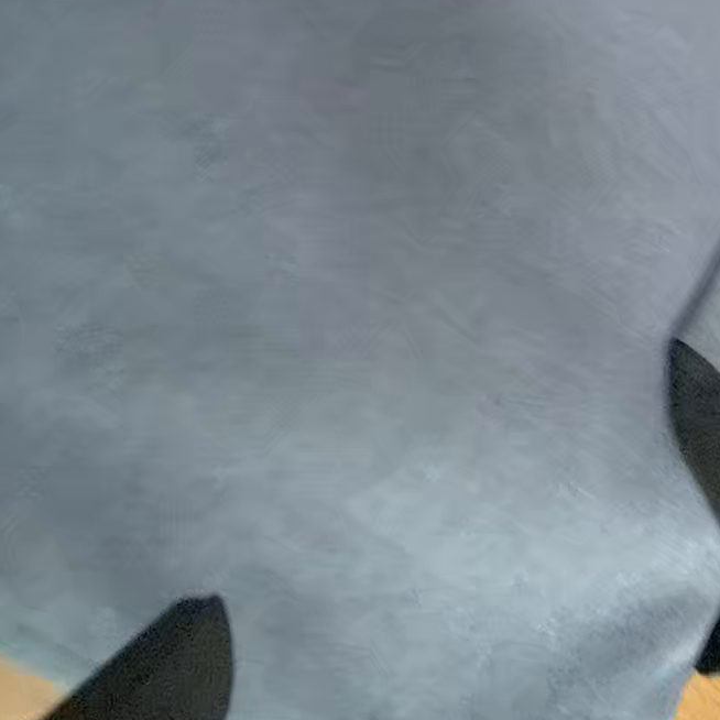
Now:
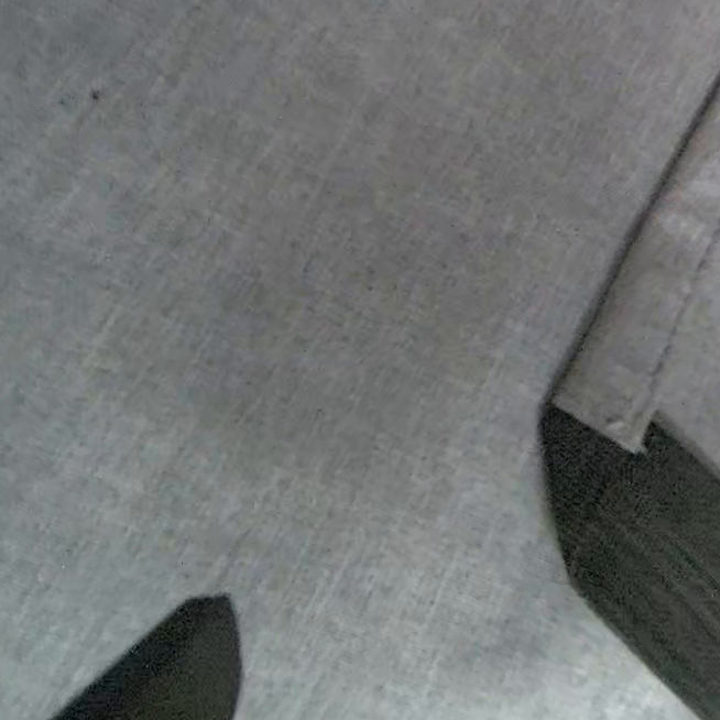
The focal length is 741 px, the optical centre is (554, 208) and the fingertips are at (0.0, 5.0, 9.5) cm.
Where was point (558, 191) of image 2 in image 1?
[689, 209]
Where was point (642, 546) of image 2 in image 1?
out of view
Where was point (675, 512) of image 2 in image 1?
out of view
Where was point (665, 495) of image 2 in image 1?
out of view
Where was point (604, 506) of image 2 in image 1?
[705, 408]
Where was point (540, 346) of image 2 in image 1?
[673, 301]
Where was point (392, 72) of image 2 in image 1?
[614, 112]
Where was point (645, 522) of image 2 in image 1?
out of view
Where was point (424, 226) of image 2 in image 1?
[622, 209]
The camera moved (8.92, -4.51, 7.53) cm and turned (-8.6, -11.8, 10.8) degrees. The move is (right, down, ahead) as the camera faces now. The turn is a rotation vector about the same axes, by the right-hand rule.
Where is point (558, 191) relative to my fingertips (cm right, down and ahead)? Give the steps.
Same point in image 1: (689, 209)
Lens distortion: small
With the camera's turn undone = (689, 209) rotated by (8.6, 11.8, -10.8) degrees = (844, 51)
Disparity in x = 844 − 558 = 286 px
Pixels from centre = 844 − 554 = 290 px
Depth = (focal length × move right − pixels from centre × move ahead) ÷ disparity = (741 × 8.92 − 290 × 7.53) ÷ 286 = (6609.72 − 2183.7) ÷ 286 = 4426.02 ÷ 286 = 15.5 cm
Right of the camera = (x − centre x) × depth ÷ focal length = (558 − 554) × 15.5 ÷ 741 = 0.1 cm
Down from the camera = (y − centre y) × depth ÷ focal length = (191 − 208) × 15.5 ÷ 741 = -0.4 cm
From the fingertips = (right, down, depth) − fingertips = (0.1, -0.4, 15.5) − (0.0, 5.0, 9.5) = (0.1, -5.4, 6.0) cm
Between the fingers? no
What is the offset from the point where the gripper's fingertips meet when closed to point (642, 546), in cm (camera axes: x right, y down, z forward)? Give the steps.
Same point in image 1: out of view, so can't triangulate
Estimated depth ≈ 14.8 cm
Right of the camera ≈ 1.7 cm
Down from the camera ≈ 6.3 cm
From the fingertips = (right, down, depth) − fingertips = (1.7, 6.3, 14.8) − (0.0, 5.0, 9.5) = (1.7, 1.3, 5.3) cm
Between the fingers? no
